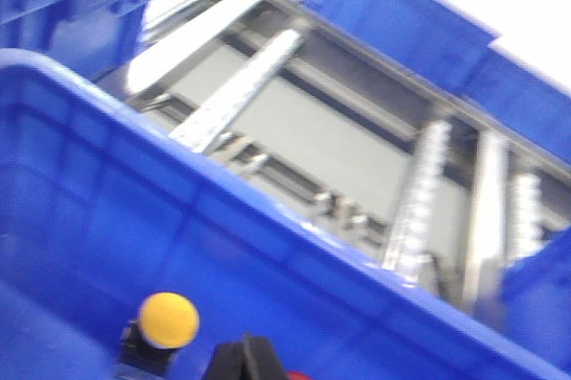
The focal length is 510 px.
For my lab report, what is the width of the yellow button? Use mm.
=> 38 mm
